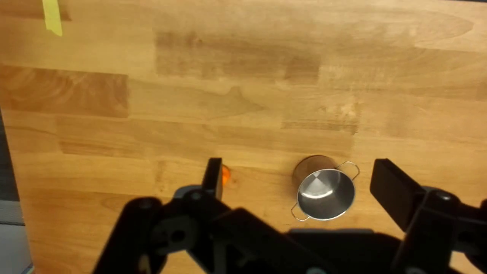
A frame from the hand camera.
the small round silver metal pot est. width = 0.098 metres.
